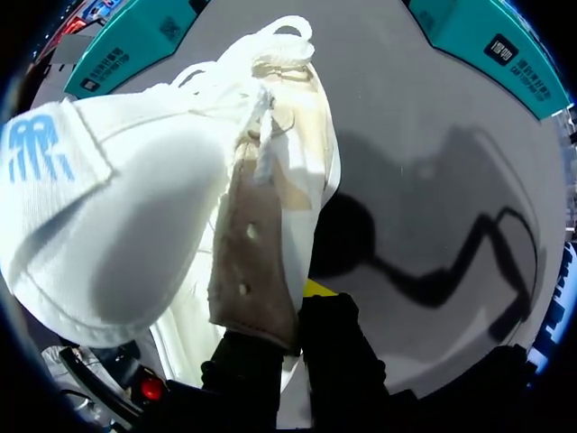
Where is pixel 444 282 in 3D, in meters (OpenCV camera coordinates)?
(0.155, 0.077, 0.137)

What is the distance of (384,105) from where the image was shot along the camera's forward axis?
0.495ft

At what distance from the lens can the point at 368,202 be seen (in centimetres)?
15.3

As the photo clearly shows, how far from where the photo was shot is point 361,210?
0.505 feet

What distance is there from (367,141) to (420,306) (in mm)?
170

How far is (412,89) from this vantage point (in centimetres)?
14.5

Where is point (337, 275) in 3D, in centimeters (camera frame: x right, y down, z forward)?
(3.9, 5.9, 15.6)

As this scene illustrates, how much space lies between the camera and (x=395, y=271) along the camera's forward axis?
0.148m

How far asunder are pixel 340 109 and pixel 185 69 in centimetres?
22.5

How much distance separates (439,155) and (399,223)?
3.22 inches

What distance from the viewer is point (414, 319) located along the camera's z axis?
5.57 inches

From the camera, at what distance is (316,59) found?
161 mm

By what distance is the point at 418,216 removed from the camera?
145 millimetres

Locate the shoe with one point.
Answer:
[136,180]

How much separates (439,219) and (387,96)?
0.425 ft
